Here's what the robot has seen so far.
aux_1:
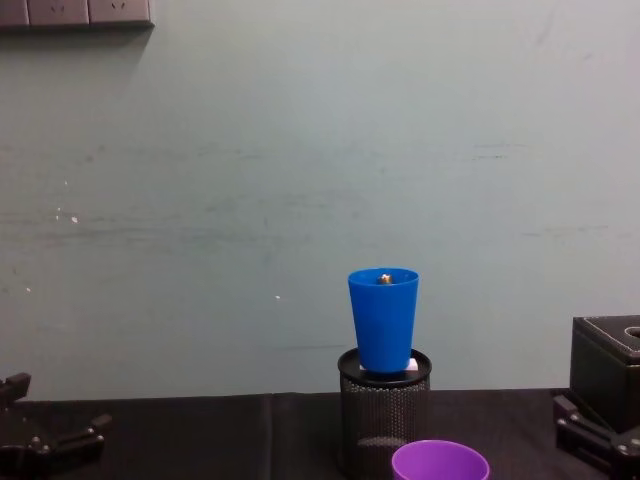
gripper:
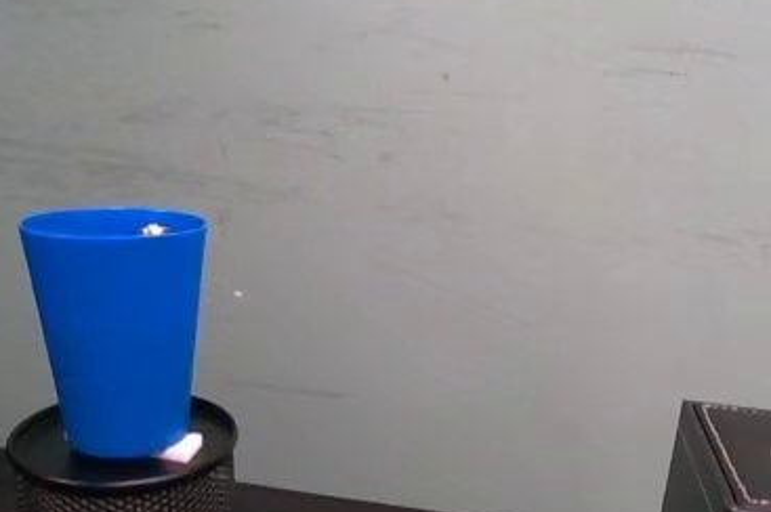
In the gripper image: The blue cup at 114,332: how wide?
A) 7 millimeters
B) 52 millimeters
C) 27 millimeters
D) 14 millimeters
B)
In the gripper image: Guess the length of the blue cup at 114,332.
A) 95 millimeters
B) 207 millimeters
A)
